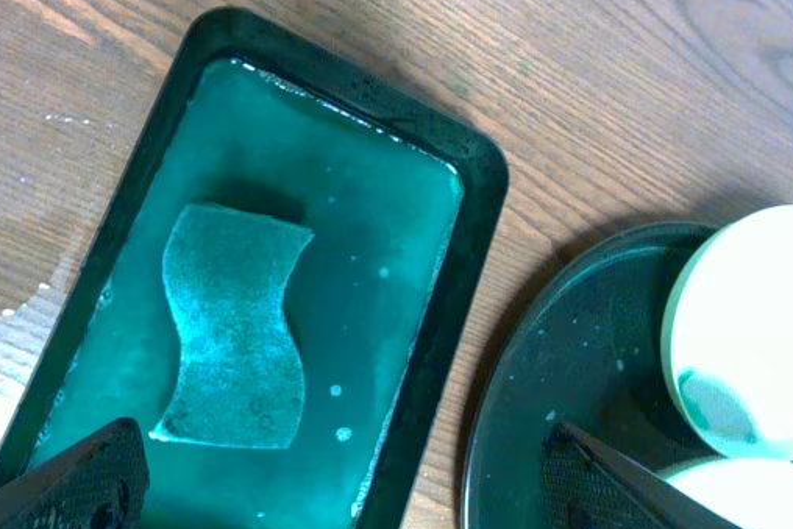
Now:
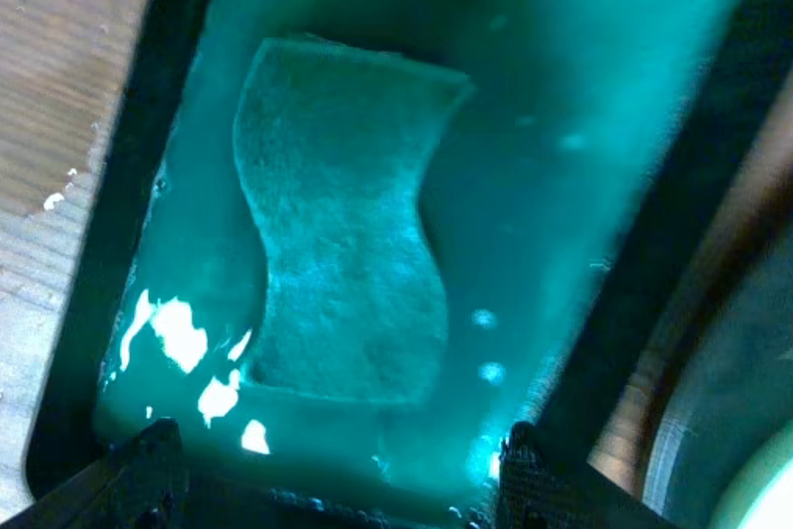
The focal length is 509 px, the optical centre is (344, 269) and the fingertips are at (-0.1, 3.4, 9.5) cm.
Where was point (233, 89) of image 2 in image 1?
[163, 233]
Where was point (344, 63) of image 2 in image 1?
[236, 219]
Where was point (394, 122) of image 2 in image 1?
[267, 254]
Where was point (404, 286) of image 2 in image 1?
[276, 362]
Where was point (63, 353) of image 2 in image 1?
[19, 419]
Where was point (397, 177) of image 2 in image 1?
[270, 288]
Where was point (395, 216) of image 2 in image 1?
[269, 314]
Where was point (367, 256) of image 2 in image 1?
[251, 340]
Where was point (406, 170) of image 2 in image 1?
[276, 284]
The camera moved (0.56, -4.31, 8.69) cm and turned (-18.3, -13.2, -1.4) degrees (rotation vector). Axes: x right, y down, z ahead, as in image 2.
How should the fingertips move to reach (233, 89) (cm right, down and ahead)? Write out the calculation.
Same point in image 1: (163, 233)
Lens distortion: small
Corrected for the turn = (163, 233) rotated by (18.3, 13.2, 1.4) degrees = (282, 63)
Shift in x = 282 - 233 = 49 px
Pixels from centre = 282 - 344 = -62 px
Depth = (focal length · move right - pixels from centre · move ahead) / shift = (509 · 0.56 - (-62) · 8.69) / 49 = (285.04 - (-538.78)) / 49 = 823.82 / 49 = 16.8 cm
Right of the camera = (x - centre x) · depth / focal length = (233 - 344) · 16.8 / 509 = -3.7 cm
Down from the camera = (y - centre y) · depth / focal length = (89 - 269) · 16.8 / 509 = -5.9 cm
From the fingertips = (right, down, depth) - fingertips = (-3.7, -5.9, 16.8) - (-0.1, 3.4, 9.5) = (-3.6, -9.3, 7.3) cm
Would the fingertips close on that exact spot? no
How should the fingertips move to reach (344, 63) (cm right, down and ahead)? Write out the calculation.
Same point in image 1: (236, 219)
Lens distortion: small, but the point shifts too little to triangulate reliably
Estimated depth ≈ 16.1 cm
Right of the camera = (x - centre x) · depth / focal length = (344 - 344) · 16.1 / 509 = 0.0 cm
Down from the camera = (y - centre y) · depth / focal length = (63 - 269) · 16.1 / 509 = -6.5 cm
From the fingertips = (right, down, depth) - fingertips = (0.0, -6.5, 16.1) - (-0.1, 3.4, 9.5) = (0.1, -9.9, 6.6) cm
Would the fingertips close on that exact spot? no
